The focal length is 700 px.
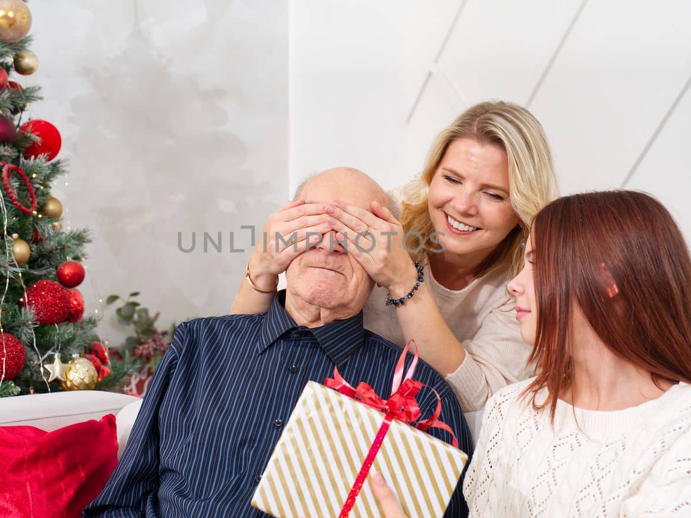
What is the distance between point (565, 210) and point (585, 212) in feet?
0.12

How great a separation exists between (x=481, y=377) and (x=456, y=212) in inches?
18.7

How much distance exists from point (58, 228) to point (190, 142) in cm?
165

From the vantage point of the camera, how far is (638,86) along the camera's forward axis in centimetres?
262

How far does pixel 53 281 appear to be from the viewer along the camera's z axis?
8.21 feet

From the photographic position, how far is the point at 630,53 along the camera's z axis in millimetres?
2644

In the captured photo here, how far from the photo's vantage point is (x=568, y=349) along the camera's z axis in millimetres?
1313

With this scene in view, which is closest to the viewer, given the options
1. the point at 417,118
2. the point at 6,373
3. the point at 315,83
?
the point at 6,373

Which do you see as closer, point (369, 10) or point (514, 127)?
point (514, 127)

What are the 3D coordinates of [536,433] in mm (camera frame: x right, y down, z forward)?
(364, 334, 1377)

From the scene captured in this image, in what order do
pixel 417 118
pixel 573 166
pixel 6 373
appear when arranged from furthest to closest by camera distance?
pixel 417 118, pixel 573 166, pixel 6 373

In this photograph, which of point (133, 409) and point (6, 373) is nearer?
point (133, 409)

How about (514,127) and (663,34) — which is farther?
(663,34)

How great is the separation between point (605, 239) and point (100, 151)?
321cm

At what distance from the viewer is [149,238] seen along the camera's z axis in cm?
408

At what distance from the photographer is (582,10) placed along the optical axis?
111 inches

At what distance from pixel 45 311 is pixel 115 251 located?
1.56 metres

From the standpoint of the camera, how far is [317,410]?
4.03 feet

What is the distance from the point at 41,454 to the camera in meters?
1.50

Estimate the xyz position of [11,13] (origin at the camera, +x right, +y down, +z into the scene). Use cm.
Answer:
(-117, -86, 240)

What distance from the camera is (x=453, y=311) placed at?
7.04 ft

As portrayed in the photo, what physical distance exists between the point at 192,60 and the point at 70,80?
0.77m

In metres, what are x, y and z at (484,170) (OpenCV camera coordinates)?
(0.38, -0.24, 1.95)
